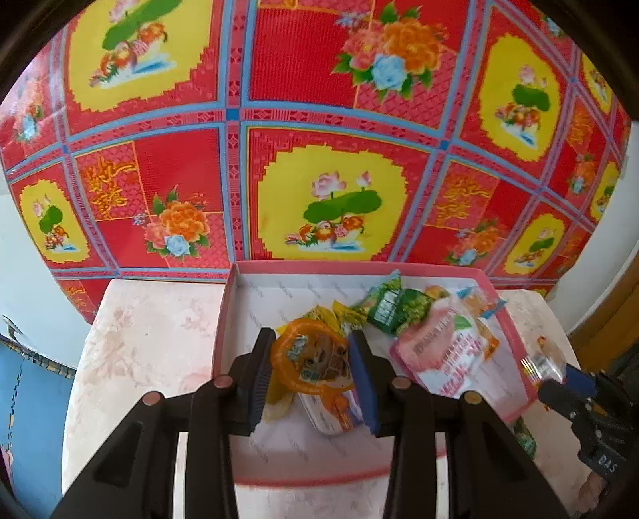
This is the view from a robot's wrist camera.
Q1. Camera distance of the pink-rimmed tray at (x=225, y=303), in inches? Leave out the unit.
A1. 7.0

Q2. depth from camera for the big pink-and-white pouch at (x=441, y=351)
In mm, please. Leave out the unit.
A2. 155

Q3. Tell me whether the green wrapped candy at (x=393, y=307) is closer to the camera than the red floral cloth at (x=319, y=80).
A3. nope

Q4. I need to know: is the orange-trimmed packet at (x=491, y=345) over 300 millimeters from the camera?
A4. nope

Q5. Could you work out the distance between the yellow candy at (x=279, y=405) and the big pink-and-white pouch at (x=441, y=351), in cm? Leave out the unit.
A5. 12.3

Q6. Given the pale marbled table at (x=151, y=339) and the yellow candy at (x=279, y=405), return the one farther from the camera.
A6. pale marbled table

